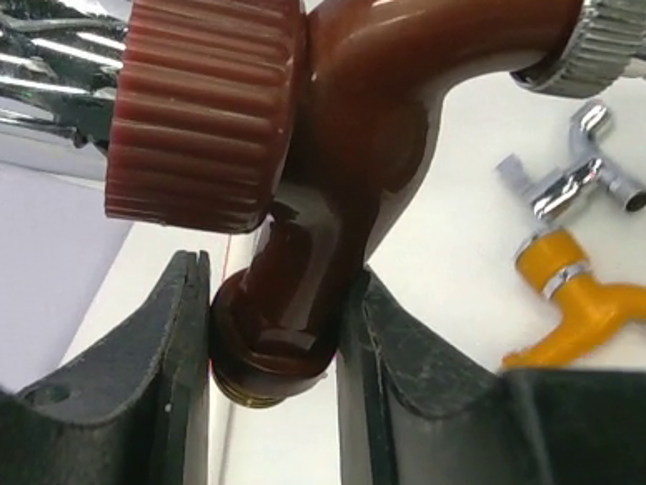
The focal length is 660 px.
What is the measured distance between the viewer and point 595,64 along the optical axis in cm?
8.1

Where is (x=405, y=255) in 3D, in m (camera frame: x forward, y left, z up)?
(0.492, -0.061, -0.009)

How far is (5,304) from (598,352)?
1.812 ft

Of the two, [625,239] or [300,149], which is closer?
[300,149]

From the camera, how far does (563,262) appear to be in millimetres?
388

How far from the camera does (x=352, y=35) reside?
81 mm

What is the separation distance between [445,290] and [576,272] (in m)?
0.10

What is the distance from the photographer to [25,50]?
7.4 centimetres

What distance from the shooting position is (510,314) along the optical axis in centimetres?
42.7

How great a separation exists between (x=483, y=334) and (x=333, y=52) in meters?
0.38

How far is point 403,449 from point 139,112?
5.6cm

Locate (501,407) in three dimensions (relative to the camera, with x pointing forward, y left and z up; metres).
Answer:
(0.036, -0.009, -0.009)

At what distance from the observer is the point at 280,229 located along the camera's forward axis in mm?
102

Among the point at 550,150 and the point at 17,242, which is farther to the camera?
the point at 17,242

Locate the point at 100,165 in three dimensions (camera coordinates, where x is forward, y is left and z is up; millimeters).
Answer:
(84, 29, 10)

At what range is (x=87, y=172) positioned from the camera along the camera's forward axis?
85 mm

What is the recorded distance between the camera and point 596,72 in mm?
83

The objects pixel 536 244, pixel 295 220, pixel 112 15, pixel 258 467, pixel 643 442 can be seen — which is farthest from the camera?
pixel 258 467

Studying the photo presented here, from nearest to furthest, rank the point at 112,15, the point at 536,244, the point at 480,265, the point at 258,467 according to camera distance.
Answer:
1. the point at 112,15
2. the point at 536,244
3. the point at 480,265
4. the point at 258,467

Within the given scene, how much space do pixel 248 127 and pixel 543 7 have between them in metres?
0.04

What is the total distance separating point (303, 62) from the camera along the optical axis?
0.08m

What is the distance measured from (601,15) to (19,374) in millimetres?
725

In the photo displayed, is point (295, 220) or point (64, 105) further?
point (295, 220)
